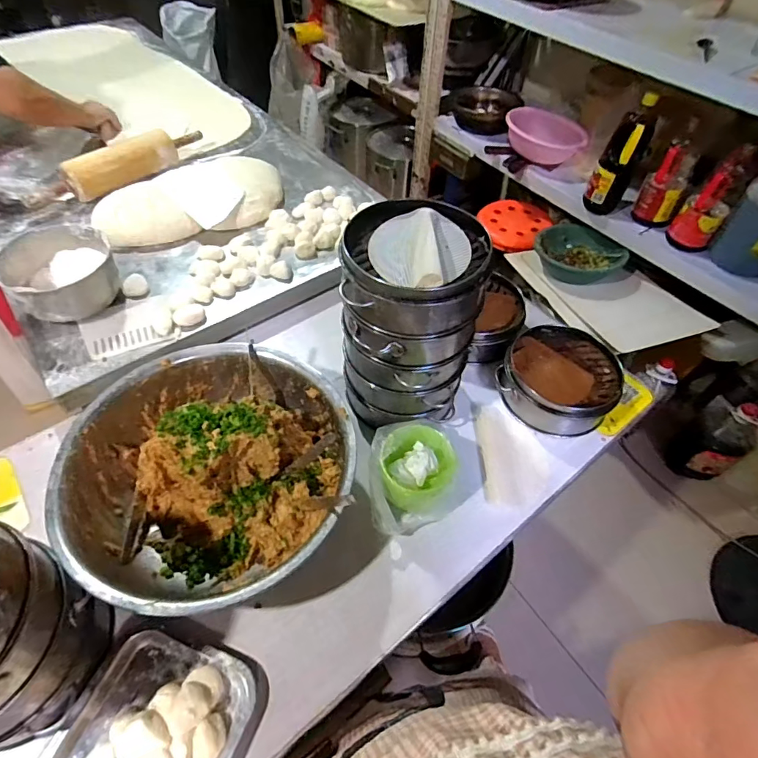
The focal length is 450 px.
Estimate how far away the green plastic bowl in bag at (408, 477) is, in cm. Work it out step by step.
Edge pixels: (409, 421), (409, 534)
Actual span ~ 16.9 cm
Span in the image = 534 - 421 = 113 px
Distance from the camera = focal length * actual span / span in the image = 450 * 16.9 / 113 = 67.3 cm
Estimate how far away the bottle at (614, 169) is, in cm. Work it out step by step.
Edge pixels: (643, 113), (594, 214)
Actual span ~ 33.5 cm
Span in the image = sqrt((643 - 594)**2 + (214 - 113)**2) = 112 px
Distance from the camera = focal length * actual span / span in the image = 450 * 33.5 / 112 = 134.6 cm
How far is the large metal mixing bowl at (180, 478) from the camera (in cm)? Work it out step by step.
Edge pixels: (48, 478), (354, 478)
Actual span ~ 43.3 cm
Span in the image = 354 - 48 = 306 px
Distance from the camera = focal length * actual span / span in the image = 450 * 43.3 / 306 = 63.7 cm
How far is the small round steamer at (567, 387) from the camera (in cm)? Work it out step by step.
Edge pixels: (495, 379), (624, 379)
Actual span ~ 22.7 cm
Span in the image = 624 - 495 = 129 px
Distance from the camera = focal length * actual span / span in the image = 450 * 22.7 / 129 = 79.2 cm
